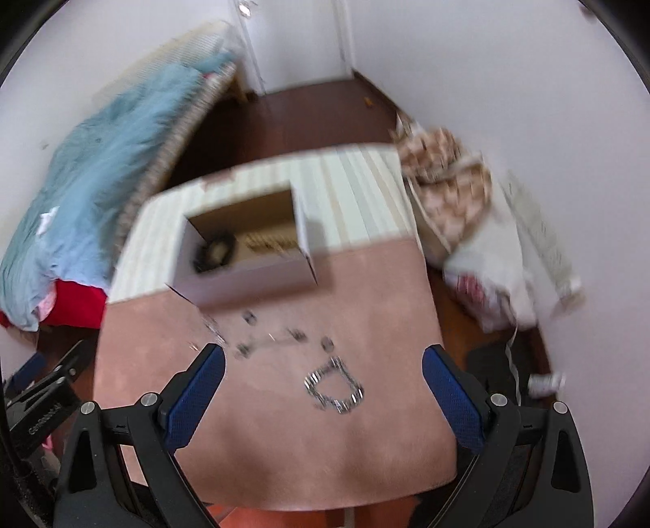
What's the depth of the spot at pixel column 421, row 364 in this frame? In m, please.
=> 0.255 m.
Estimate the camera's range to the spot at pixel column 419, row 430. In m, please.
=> 0.219 m.
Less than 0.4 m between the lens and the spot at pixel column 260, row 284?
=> Yes.
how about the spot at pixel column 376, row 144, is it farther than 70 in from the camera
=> No.
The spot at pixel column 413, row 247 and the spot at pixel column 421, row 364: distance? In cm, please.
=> 15.9 cm.
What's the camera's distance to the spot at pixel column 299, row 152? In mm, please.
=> 1219 mm.
